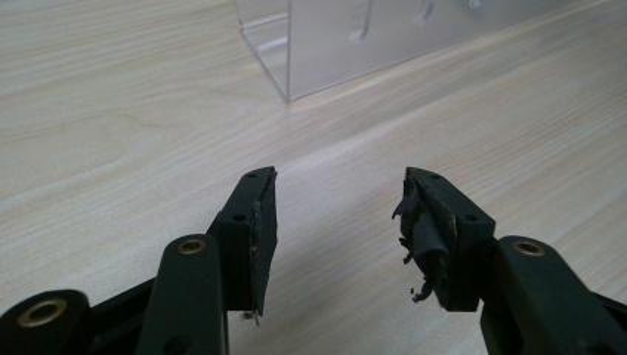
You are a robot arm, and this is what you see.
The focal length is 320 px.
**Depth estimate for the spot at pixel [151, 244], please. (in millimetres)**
About 124 millimetres.

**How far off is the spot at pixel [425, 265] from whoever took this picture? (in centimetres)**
About 7.8 centimetres.

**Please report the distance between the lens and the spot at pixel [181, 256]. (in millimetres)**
About 61 millimetres.

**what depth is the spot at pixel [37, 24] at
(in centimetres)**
About 18.0 centimetres.

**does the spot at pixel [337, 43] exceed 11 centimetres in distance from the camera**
Yes.

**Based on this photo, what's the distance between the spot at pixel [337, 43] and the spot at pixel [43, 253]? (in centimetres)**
About 14.6 centimetres.

